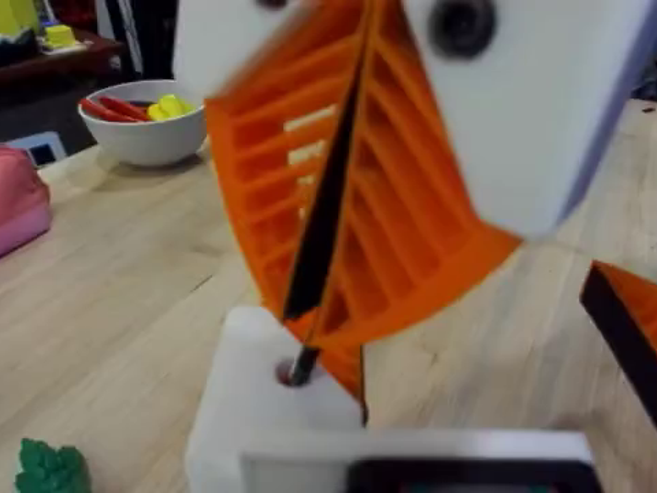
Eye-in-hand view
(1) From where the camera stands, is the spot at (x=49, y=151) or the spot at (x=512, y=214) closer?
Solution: the spot at (x=512, y=214)
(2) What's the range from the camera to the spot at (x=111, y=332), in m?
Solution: about 0.400 metres
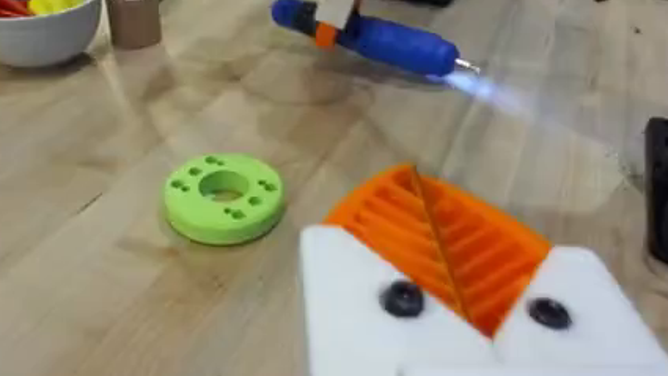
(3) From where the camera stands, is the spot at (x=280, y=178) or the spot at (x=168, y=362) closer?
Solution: the spot at (x=168, y=362)
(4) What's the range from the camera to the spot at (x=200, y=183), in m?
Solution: about 0.419 metres
